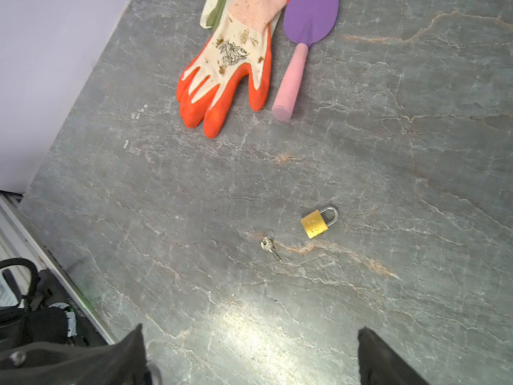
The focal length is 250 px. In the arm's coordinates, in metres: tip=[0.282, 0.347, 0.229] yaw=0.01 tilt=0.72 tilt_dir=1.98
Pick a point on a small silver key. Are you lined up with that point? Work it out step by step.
Small silver key: pixel (270, 247)
Spot straight below the gripper: (307, 281)
Offset right in the image ≈ -0.045 m
Offset up in the image ≈ 0.038 m
Image right, in the arm's axes = (cos(yaw), sin(yaw)) = (cos(0.01), sin(0.01)) = (1.000, 0.010)
Image up, in the arm's axes = (-sin(yaw), cos(yaw)) = (-0.010, 1.000)
Move = offset right × image right + offset up × image up = -0.045 × (1.000, 0.010) + 0.038 × (-0.010, 1.000) = (-0.045, 0.038) m
Goal = tip + move = (0.282, 0.347) + (-0.045, 0.038) = (0.237, 0.385) m
Distance to move = √((-0.045)² + 0.038²) = 0.059 m
Lined up (within 0.02 m)? 0.059 ≥ 0.02, so no
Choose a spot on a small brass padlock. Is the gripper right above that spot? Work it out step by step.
Small brass padlock: pixel (316, 223)
Spot straight below the gripper: (307, 281)
Offset right in the image ≈ 0.015 m
Offset up in the image ≈ 0.063 m
Image right, in the arm's axes = (cos(yaw), sin(yaw)) = (cos(0.01), sin(0.01)) = (1.000, 0.010)
Image up, in the arm's axes = (-sin(yaw), cos(yaw)) = (-0.010, 1.000)
Move = offset right × image right + offset up × image up = 0.015 × (1.000, 0.010) + 0.063 × (-0.010, 1.000) = (0.014, 0.063) m
Goal = tip + move = (0.282, 0.347) + (0.014, 0.063) = (0.296, 0.410) m
Distance to move = √(0.014² + 0.063²) = 0.065 m
Lined up (within 0.02 m)? 0.065 ≥ 0.02, so no
